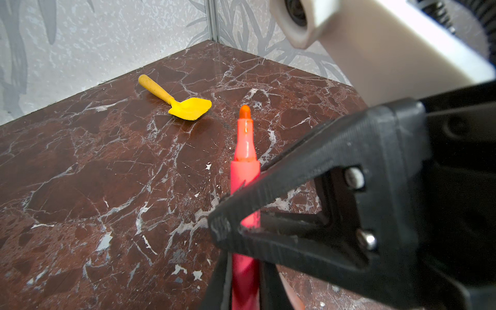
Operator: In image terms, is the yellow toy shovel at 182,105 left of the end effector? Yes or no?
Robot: Yes.
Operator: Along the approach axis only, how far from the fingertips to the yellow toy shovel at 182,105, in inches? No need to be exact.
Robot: The yellow toy shovel at 182,105: 13 in.
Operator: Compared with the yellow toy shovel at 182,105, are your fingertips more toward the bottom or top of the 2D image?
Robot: The fingertips are nearer the bottom of the 2D image than the yellow toy shovel at 182,105.
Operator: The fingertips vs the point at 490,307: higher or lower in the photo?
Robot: In the photo, the fingertips appear higher than the point at 490,307.
